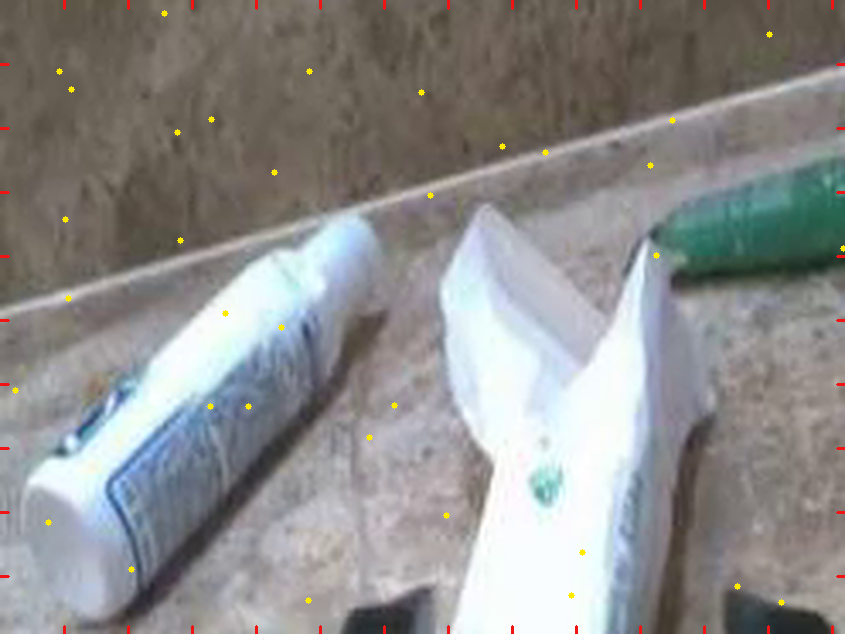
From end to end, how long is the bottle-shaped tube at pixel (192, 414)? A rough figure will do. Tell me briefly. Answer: Around 6 inches long.
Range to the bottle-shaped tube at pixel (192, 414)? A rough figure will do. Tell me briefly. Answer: Close to 13 inches.
